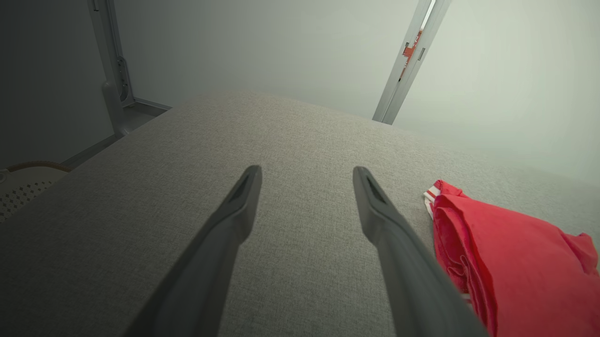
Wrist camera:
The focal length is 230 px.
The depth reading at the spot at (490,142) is 75 cm.
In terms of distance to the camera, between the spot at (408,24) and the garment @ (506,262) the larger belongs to the spot at (408,24).
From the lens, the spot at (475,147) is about 77 cm away.
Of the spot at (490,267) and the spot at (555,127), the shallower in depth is the spot at (490,267).
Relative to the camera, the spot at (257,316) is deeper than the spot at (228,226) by 9 cm.
